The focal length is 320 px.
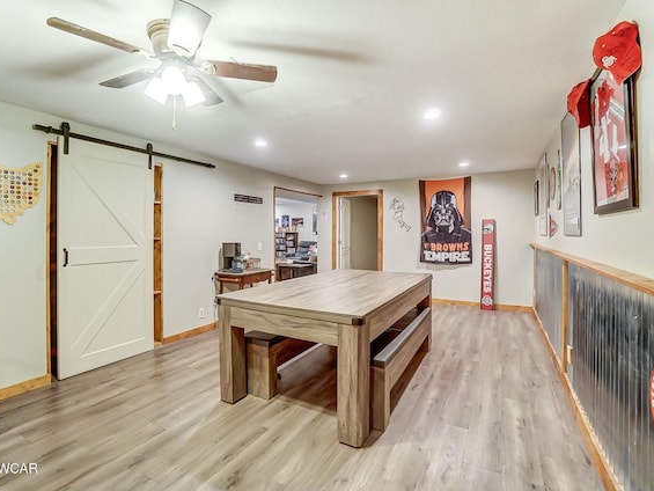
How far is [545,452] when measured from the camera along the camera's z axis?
1.86 metres

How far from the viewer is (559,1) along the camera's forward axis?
1443 mm

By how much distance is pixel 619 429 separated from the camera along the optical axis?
1.44 m

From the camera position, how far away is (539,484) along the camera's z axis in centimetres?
162

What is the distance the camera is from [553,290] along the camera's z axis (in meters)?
3.21

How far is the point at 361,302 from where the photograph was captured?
86.0 inches

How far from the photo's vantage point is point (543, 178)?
4.09m

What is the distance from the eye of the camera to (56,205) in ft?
9.27

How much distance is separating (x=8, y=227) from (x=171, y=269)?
4.93 ft

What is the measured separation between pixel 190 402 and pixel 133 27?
7.93ft

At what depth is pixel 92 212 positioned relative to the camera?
9.91ft

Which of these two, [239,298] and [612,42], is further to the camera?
[239,298]

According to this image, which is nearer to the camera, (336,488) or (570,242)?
(336,488)

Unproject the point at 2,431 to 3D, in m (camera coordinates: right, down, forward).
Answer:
(-2.10, 1.20, 2.04)

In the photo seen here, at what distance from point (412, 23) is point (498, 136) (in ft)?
7.39

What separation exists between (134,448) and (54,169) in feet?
8.14

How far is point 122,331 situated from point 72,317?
486mm

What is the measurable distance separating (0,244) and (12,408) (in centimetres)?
123

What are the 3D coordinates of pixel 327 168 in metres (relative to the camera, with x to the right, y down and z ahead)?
(0.00, -1.19, 4.98)

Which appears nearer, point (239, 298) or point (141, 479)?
point (141, 479)

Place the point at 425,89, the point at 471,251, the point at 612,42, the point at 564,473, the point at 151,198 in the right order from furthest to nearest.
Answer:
the point at 471,251 > the point at 151,198 > the point at 425,89 > the point at 564,473 > the point at 612,42

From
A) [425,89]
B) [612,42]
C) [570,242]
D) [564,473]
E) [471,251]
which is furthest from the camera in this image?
[471,251]

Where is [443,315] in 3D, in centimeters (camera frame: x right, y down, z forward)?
(178, 107, 496)
